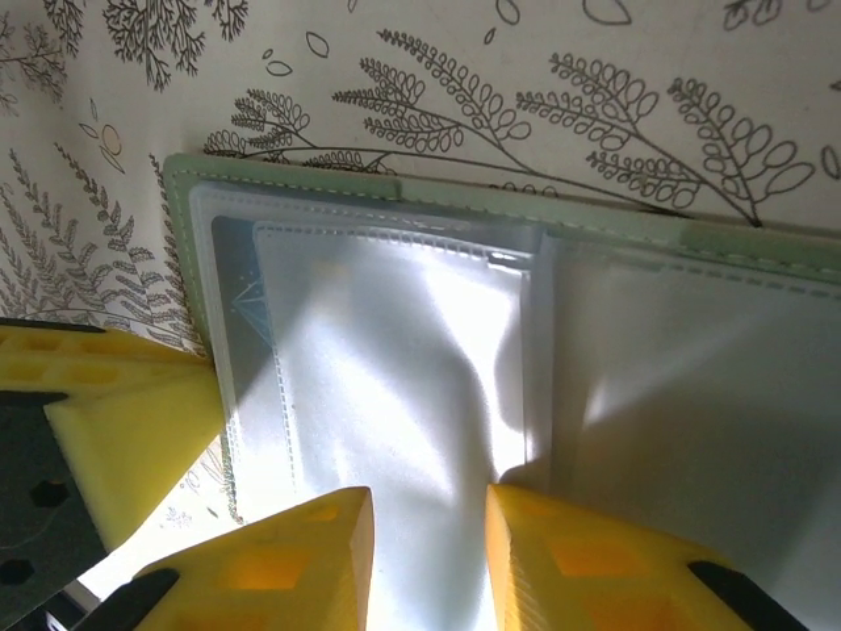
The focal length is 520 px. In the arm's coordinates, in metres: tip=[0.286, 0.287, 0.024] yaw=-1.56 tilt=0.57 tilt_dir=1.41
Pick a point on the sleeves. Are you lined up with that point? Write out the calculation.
Sleeves: pixel (393, 354)
Going straight down, the gripper lands at: (453, 485)
Offset right in the image ≈ -0.012 m
Offset up in the image ≈ 0.026 m
Image right, in the arm's axes = (cos(yaw), sin(yaw)) = (cos(-1.56), sin(-1.56)) = (0.011, -1.000)
Image up, in the arm's axes = (-sin(yaw), cos(yaw)) = (1.000, 0.011)
Move = offset right * image right + offset up * image up = -0.012 * (0.011, -1.000) + 0.026 * (1.000, 0.011) = (0.026, 0.012) m
Goal = tip + move = (0.286, 0.287) + (0.026, 0.012) = (0.312, 0.299) m
Length of the move = sqrt(0.026^2 + 0.012^2) = 0.029 m
Lined up (within 0.02 m)? 0.029 >= 0.02, so no
